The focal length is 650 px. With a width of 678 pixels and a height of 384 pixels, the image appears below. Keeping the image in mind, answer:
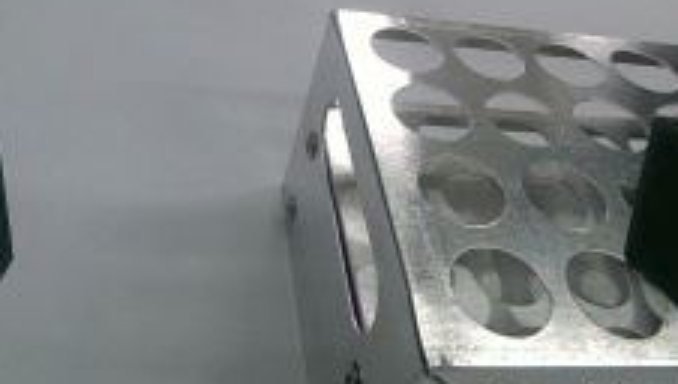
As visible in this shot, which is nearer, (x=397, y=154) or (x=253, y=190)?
(x=397, y=154)

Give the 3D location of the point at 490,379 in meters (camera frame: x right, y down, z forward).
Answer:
(0.025, 0.031, 0.118)

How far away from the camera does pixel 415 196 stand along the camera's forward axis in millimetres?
136

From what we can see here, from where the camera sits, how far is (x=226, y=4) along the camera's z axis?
290 millimetres

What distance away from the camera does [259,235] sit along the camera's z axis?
212mm

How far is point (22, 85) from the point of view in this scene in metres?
0.228

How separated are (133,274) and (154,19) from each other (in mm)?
130

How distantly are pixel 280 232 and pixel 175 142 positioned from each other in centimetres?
5.2

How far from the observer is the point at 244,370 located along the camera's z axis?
0.594 ft

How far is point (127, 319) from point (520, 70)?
0.128m

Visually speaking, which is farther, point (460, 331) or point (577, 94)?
point (577, 94)

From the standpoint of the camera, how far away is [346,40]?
167 millimetres

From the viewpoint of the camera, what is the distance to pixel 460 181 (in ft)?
0.469

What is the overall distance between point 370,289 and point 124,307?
7.4cm

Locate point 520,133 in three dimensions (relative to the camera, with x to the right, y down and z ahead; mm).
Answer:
(41, -14, 158)

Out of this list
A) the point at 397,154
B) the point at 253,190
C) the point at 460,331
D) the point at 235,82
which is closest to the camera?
the point at 460,331

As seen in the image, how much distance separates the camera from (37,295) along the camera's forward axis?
0.586 ft

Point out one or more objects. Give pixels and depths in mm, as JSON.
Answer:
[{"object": "metal rack", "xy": [574, 220], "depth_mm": 144}]
